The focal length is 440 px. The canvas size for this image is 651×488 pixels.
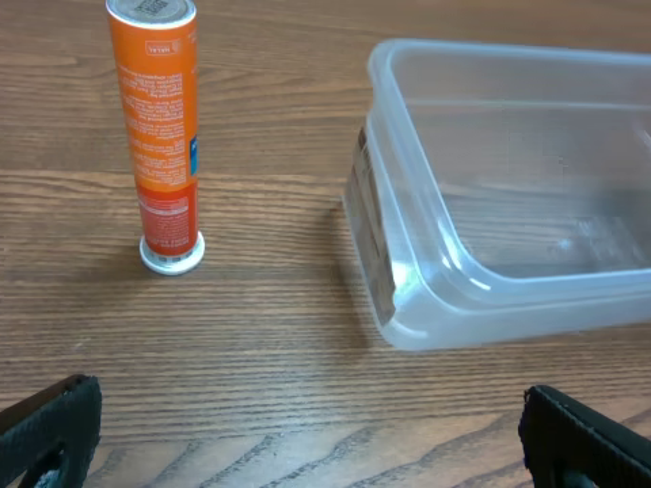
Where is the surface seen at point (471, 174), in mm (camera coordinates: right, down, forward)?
(103, -49, 315)

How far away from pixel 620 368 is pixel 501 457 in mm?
103

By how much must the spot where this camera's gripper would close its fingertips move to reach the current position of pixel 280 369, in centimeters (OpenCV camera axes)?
(-1.8, 2.7, 12.0)

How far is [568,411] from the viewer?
81mm

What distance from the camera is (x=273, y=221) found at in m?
0.27

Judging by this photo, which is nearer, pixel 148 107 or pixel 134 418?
pixel 148 107

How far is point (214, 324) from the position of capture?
0.22 metres

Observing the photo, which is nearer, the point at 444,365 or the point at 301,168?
the point at 444,365

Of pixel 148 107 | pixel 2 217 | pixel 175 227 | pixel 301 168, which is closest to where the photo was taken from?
pixel 148 107

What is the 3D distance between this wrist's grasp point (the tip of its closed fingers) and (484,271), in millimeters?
91

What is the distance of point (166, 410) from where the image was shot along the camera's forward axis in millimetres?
192

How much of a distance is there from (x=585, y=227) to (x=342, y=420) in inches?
9.29

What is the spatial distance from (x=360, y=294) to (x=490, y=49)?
14.6cm

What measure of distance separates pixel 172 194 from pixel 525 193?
26.1 cm

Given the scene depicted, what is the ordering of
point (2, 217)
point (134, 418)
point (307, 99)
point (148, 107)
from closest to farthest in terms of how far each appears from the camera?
point (148, 107) < point (134, 418) < point (2, 217) < point (307, 99)

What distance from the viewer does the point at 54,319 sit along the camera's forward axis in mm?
205

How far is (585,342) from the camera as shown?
26.4cm

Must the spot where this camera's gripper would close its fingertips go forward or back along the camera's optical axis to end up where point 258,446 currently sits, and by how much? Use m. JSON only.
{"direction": "forward", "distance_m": 0.096}

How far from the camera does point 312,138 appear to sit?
324mm

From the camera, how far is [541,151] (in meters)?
0.31

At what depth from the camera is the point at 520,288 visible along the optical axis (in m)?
0.16

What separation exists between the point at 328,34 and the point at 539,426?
0.41 m

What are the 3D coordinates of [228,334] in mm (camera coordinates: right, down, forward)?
(-49, 45, 220)

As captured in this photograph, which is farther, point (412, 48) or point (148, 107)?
point (412, 48)

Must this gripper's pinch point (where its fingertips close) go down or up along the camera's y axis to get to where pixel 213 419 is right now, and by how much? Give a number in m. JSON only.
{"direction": "down", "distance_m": 0.044}

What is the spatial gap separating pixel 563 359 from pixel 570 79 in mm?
159

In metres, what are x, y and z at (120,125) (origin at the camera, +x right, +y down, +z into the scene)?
(-0.139, -0.080, 0.291)
